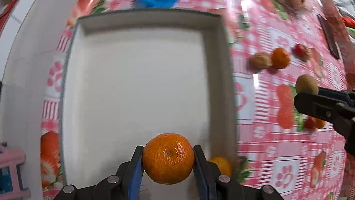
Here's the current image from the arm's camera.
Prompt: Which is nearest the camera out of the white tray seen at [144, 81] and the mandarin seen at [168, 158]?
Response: The nearer one is the mandarin.

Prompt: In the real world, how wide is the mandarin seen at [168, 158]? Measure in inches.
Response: roughly 1.5 in

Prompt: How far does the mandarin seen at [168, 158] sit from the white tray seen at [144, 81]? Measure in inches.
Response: Somewhere around 4.7 in.

